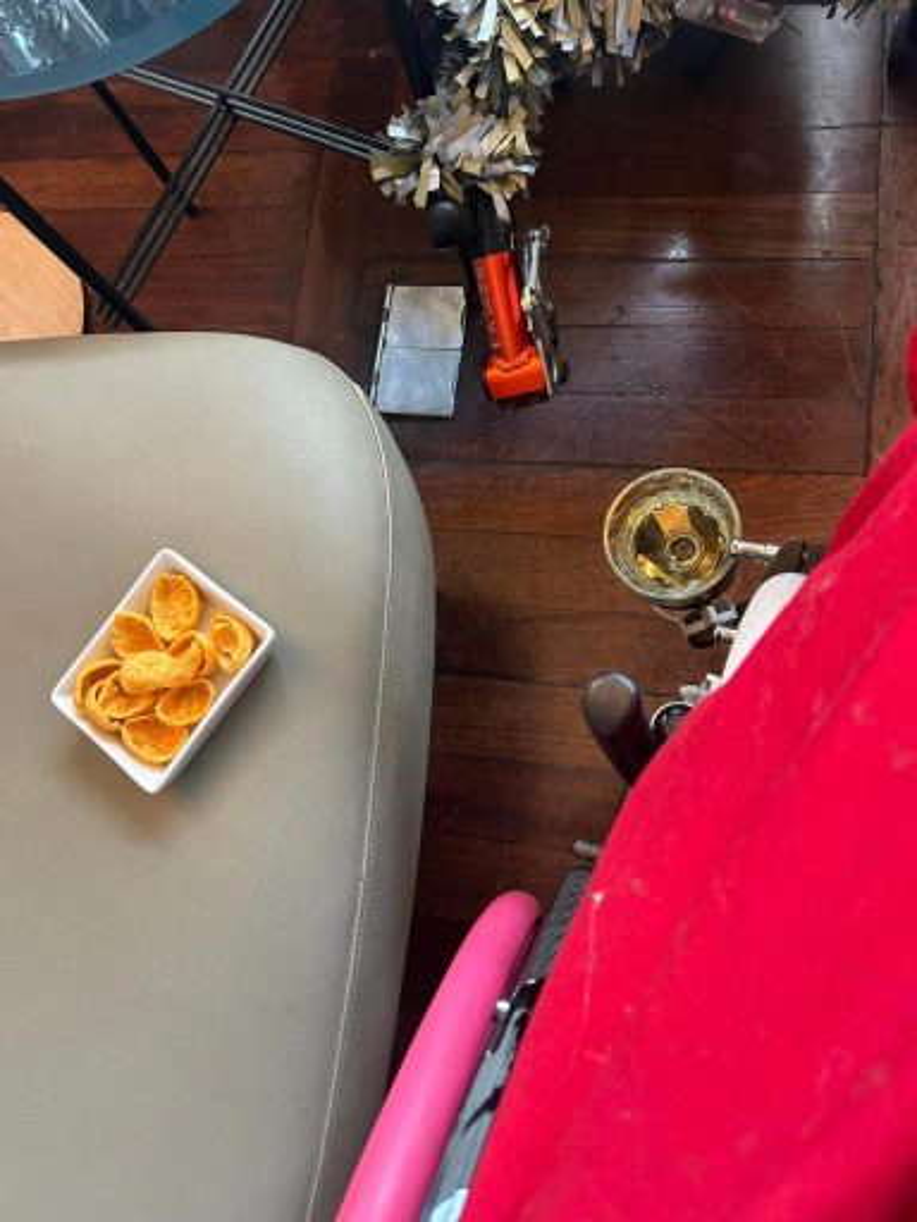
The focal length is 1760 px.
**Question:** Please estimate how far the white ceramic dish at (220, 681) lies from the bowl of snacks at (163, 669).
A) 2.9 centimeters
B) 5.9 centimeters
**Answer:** A) 2.9 centimeters

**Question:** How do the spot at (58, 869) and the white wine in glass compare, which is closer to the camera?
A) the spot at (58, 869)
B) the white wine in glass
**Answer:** A) the spot at (58, 869)

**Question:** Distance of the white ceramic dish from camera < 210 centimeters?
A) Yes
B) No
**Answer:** A) Yes

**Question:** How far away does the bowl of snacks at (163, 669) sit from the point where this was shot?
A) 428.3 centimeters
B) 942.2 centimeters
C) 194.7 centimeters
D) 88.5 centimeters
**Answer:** D) 88.5 centimeters

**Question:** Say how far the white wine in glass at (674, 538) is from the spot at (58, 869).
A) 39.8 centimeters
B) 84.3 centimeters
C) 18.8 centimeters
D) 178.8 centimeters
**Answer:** A) 39.8 centimeters

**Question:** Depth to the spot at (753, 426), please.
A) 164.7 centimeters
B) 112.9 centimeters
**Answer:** B) 112.9 centimeters

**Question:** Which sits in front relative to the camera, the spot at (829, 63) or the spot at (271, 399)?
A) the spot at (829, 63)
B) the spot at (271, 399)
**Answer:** B) the spot at (271, 399)

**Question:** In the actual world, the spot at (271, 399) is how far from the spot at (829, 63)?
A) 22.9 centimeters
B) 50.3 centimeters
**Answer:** B) 50.3 centimeters

